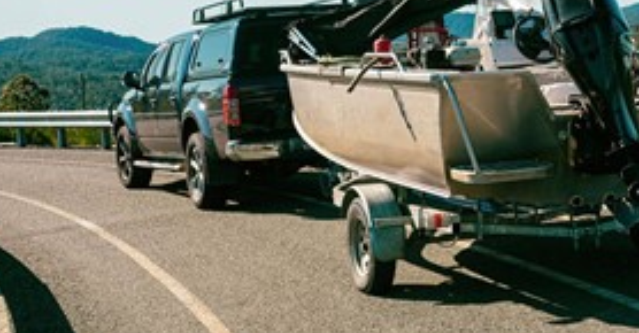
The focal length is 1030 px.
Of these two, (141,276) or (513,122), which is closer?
(513,122)

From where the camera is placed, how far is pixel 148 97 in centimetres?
1518

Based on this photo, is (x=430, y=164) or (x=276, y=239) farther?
(x=276, y=239)

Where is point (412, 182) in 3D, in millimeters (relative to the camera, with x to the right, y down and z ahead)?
(700, 121, 7707)

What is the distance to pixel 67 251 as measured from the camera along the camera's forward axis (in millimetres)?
10842

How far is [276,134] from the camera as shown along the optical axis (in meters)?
12.2

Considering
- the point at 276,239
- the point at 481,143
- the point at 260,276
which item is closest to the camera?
the point at 481,143

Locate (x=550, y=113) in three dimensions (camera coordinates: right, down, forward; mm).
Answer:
(1591, -362, 6970)

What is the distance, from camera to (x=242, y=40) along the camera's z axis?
40.6ft

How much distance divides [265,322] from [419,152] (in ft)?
5.24

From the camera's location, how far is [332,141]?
380 inches

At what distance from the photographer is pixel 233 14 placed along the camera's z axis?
504 inches

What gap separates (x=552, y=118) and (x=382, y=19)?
13.1ft

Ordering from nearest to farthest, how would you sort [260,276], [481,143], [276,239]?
1. [481,143]
2. [260,276]
3. [276,239]

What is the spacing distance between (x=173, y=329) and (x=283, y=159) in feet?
16.2

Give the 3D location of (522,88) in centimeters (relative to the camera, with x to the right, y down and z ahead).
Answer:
(137, -53, 684)

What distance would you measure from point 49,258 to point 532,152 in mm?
5455

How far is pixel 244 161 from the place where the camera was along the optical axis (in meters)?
12.2

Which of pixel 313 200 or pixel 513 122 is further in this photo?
pixel 313 200

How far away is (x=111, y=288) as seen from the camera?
8813 millimetres

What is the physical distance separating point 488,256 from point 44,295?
3.71 m

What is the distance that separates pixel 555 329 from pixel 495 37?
2773 mm

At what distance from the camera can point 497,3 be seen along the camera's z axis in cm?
838
